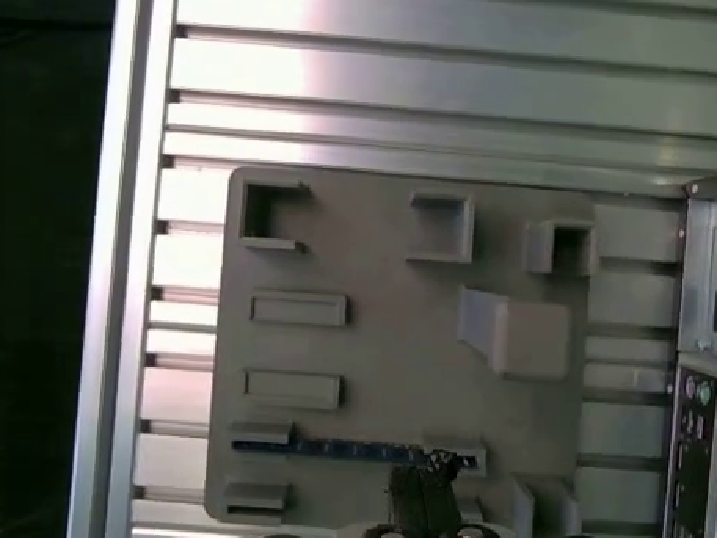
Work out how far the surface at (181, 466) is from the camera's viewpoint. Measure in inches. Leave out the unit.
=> 14.9
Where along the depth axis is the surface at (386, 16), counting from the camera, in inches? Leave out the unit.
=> 14.7
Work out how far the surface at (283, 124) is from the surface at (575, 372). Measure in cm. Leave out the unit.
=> 22.9
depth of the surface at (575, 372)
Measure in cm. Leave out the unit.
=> 36.7
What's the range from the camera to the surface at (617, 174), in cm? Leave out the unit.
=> 37.1
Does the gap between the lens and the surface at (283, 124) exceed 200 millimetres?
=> yes
